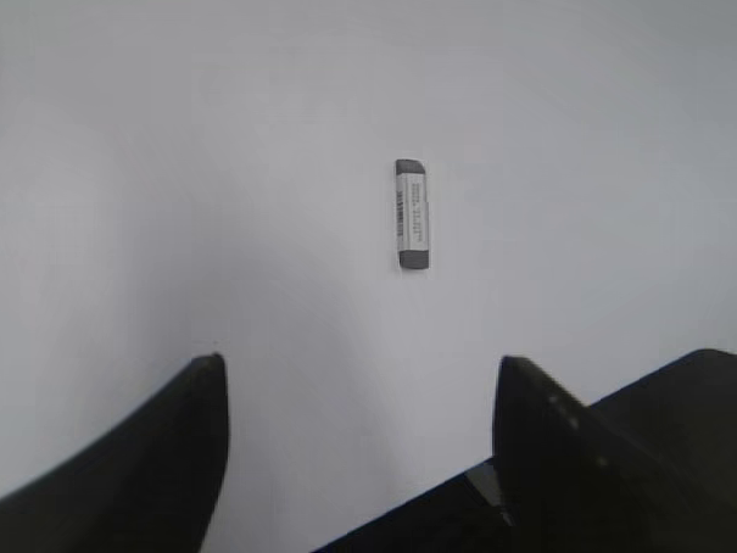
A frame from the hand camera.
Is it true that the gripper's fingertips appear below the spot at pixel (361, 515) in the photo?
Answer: No.
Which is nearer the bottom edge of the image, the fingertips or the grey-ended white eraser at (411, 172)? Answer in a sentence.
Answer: The fingertips are nearer the bottom of the image than the grey-ended white eraser at (411, 172).
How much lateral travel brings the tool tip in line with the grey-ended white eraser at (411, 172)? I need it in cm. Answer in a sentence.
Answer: The left/right displacement of the grey-ended white eraser at (411, 172) relative to the tool tip is 3.2 cm right.
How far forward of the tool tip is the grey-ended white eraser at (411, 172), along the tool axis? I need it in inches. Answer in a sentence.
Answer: In the gripper's forward direction, the gap from the tips to the grey-ended white eraser at (411, 172) measures 9.0 in.
